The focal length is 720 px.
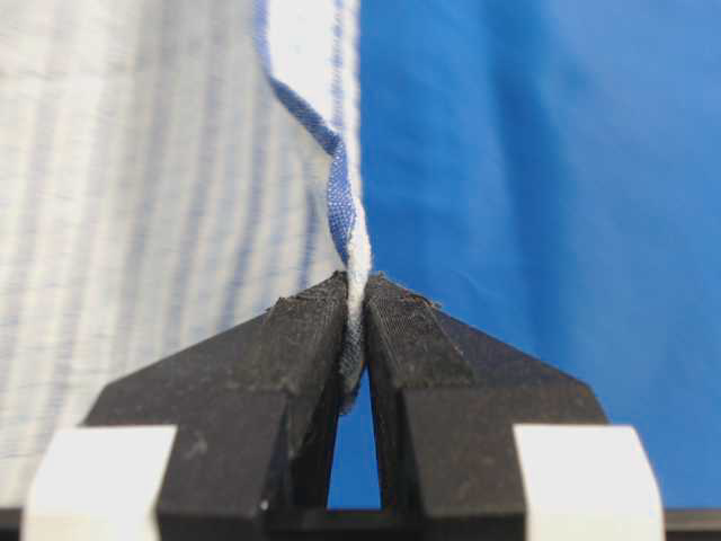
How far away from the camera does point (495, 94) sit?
0.314m

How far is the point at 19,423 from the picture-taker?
0.259 m

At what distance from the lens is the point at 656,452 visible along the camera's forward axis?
251 millimetres

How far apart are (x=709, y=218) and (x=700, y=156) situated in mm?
26

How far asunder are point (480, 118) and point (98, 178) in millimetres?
165

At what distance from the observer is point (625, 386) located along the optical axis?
266mm

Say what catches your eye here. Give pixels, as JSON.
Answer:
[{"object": "hem", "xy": [352, 272]}]

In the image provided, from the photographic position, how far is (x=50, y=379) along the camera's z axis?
10.49 inches

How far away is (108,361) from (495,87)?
0.198 m

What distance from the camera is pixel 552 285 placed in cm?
28.5

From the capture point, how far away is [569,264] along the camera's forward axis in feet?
0.954

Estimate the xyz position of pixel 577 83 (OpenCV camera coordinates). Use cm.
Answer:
(9.9, -7.8, 30.9)

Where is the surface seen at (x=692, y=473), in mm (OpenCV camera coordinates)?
(120, 72, 247)

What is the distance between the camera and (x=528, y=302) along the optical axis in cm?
28.0

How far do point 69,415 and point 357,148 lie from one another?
15.8cm
